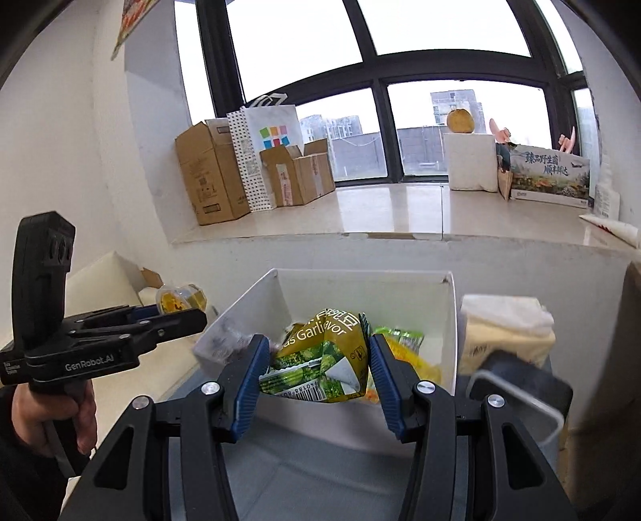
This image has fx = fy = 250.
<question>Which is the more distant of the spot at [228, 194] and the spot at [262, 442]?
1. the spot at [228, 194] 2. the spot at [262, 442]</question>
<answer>1</answer>
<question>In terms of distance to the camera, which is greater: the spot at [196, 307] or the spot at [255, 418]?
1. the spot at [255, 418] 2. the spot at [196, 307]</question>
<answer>1</answer>
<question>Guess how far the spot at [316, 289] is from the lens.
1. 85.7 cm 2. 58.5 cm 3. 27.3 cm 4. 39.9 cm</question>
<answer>4</answer>
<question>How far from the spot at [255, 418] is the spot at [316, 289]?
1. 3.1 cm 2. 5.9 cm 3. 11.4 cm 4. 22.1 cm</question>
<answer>4</answer>
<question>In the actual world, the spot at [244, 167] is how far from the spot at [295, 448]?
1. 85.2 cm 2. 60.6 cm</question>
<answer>1</answer>
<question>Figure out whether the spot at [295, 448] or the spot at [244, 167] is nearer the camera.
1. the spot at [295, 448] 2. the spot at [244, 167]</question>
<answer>1</answer>
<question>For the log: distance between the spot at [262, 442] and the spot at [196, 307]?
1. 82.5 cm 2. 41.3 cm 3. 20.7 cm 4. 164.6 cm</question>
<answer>3</answer>
